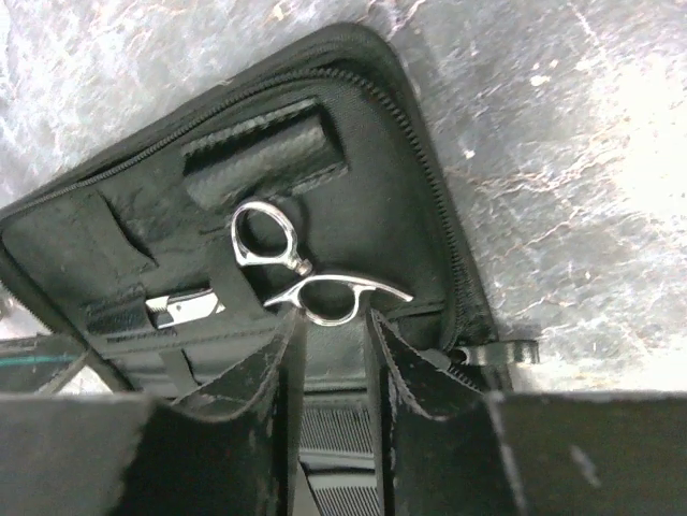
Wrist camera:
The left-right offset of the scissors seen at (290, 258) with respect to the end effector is 16 mm left.
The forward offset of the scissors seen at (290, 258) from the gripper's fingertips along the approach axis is 13 mm.
